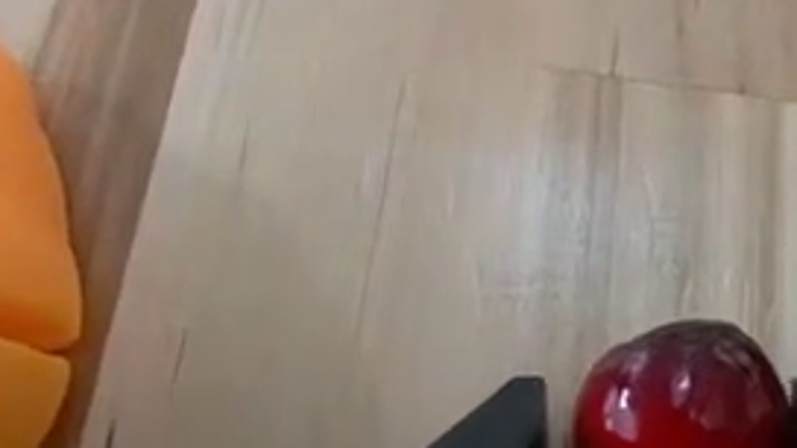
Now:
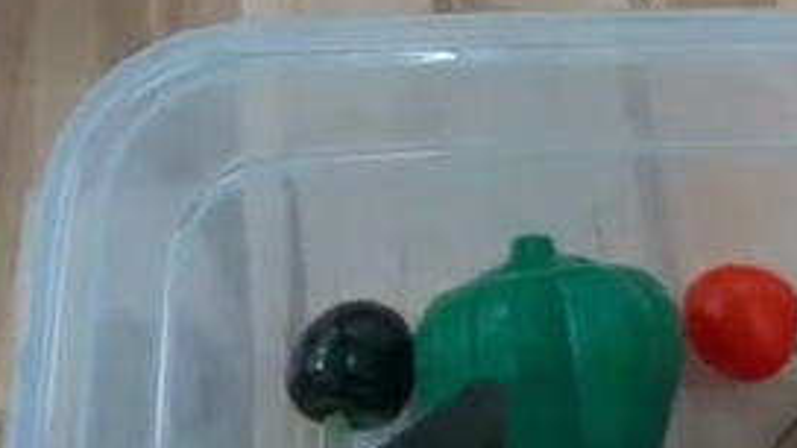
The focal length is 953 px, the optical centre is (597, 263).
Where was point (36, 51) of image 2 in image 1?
out of view
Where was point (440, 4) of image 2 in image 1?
out of view
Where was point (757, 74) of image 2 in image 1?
out of view
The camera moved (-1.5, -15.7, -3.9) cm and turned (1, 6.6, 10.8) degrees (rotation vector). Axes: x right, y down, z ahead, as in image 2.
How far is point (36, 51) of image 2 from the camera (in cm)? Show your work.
Same point in image 1: out of view, so can't triangulate
Depth: about 21.0 cm
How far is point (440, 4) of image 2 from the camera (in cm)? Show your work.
Same point in image 1: out of view, so can't triangulate
Depth: about 22.9 cm
